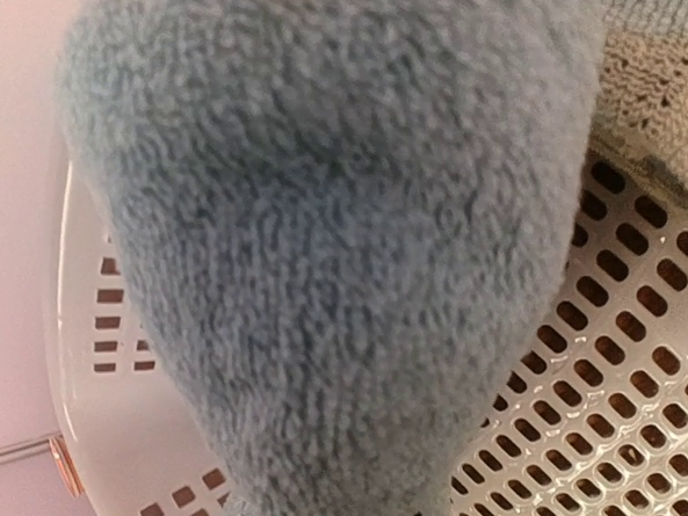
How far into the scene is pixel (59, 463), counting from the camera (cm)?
46.5 cm.
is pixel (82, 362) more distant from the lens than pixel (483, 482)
No.
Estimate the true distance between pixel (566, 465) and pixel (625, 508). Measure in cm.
3.1 cm.
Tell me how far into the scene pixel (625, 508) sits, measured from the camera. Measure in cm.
9.3 cm.
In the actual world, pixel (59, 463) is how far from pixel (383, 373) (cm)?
70.3 cm.
